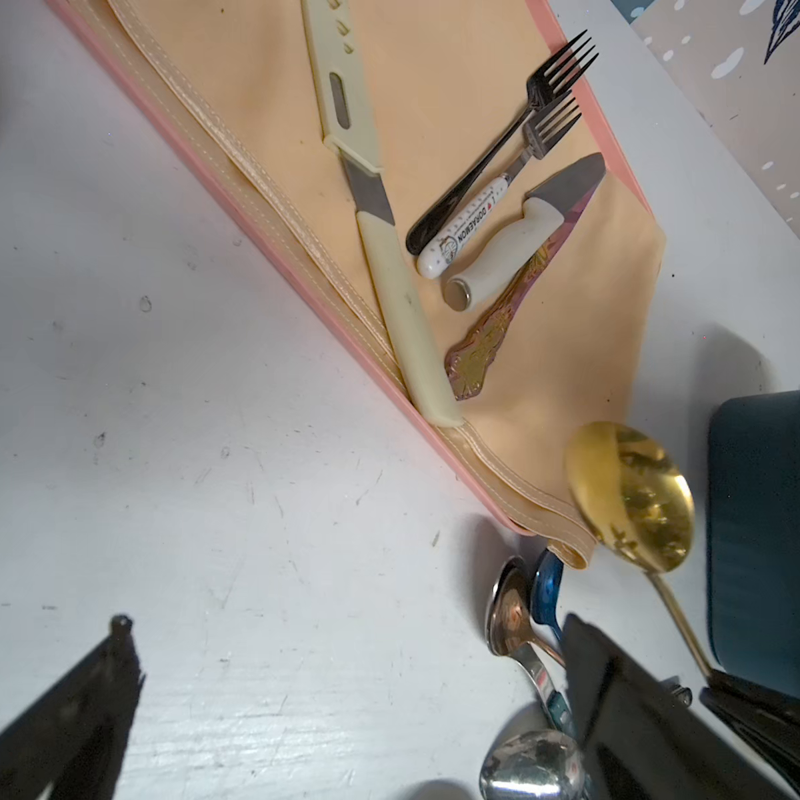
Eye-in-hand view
How much more must the gripper move forward for its fingers to be level with the blue spoon seen at (547,579), in centimetres? Leave out the unit.

11.1

how far in front of the tool tip is the silver spoon seen at (534,765), along the approach
Answer in centimetres. Leave out the unit.

7.1

In order to align with the blue spoon seen at (547,579), should the arm translate left or right?

right

